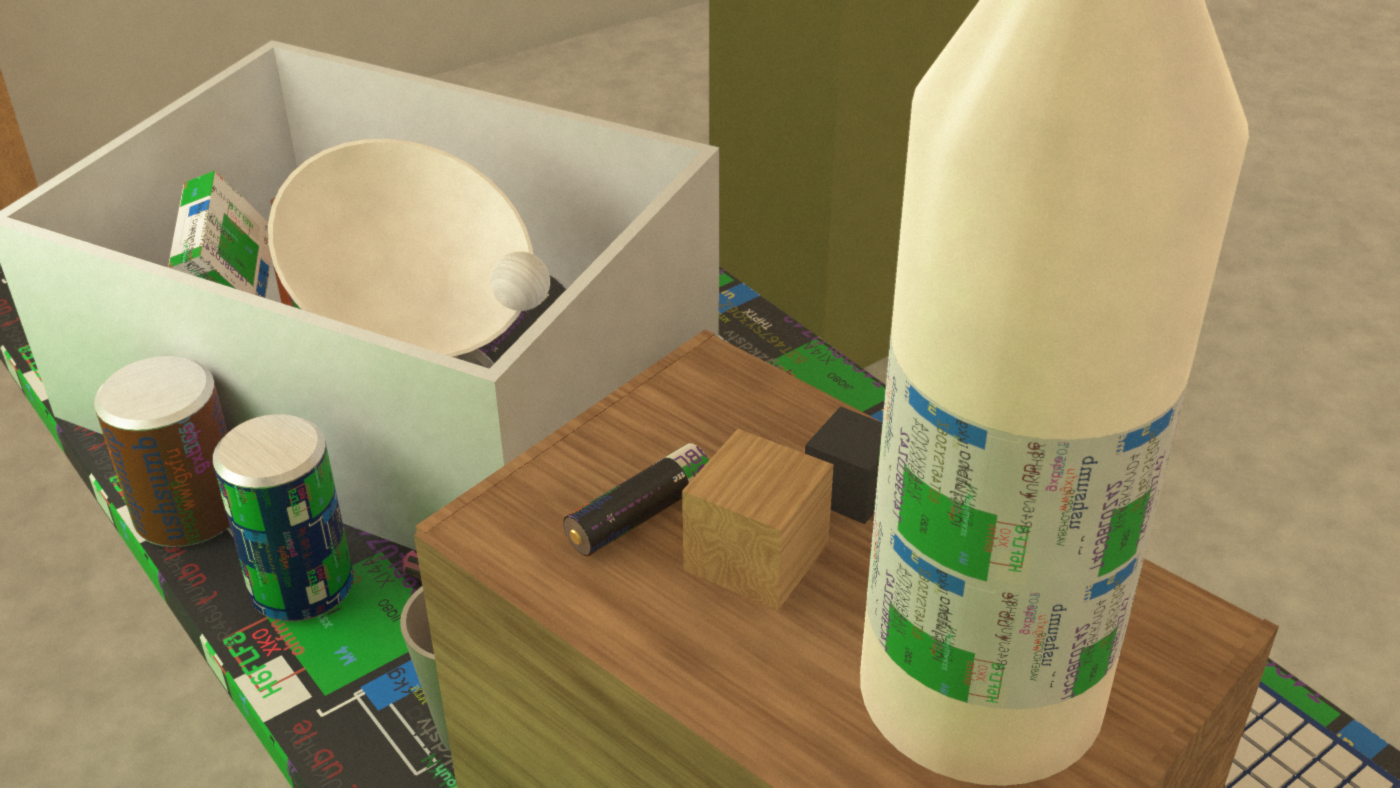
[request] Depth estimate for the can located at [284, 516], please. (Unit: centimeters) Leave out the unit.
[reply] 90.2
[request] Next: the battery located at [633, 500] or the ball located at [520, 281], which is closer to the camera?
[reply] battery
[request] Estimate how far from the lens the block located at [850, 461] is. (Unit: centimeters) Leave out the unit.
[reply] 60.4
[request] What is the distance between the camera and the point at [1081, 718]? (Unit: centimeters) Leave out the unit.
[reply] 50.8
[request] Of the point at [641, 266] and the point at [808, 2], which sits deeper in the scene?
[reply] point at [808, 2]
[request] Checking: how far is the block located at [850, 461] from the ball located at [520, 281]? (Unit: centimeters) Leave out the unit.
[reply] 44.5
